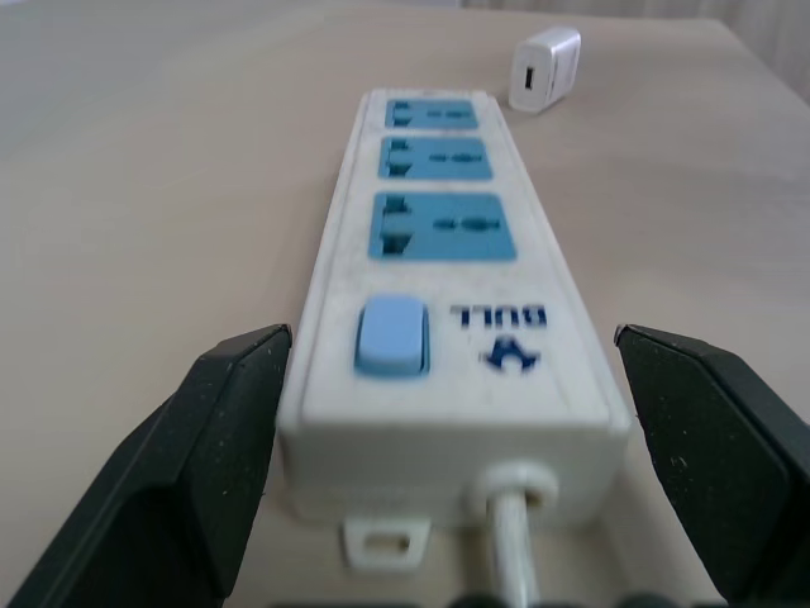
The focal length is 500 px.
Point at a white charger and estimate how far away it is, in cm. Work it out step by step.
Location: (547, 71)
Endpoints: (536, 113), (551, 28)
Size in the image = √((551 − 536)² + (113 − 28)²) = 86 px
Actual size ≈ 4.6 cm
Distance = focal length × actual size / size in the image = 500 × 4.6 / 86 = 26.7 cm
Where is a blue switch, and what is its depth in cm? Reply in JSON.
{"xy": [389, 337], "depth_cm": 9.3}
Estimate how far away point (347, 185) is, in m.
0.151
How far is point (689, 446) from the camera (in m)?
0.078
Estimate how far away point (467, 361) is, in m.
0.092
